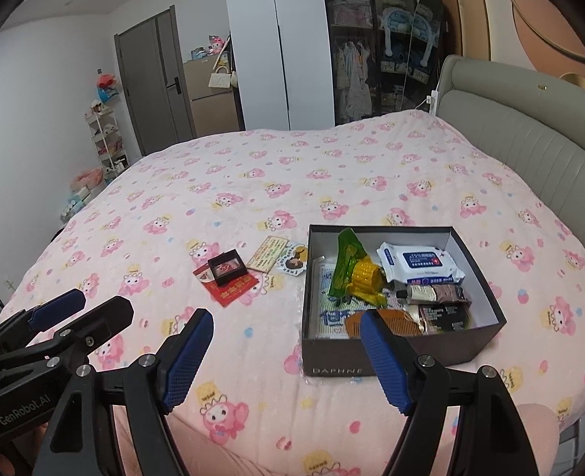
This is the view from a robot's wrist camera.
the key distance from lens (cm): Key not visible.
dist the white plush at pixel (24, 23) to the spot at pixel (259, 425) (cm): No white plush visible.
white shelf trolley pixel: (105, 136)
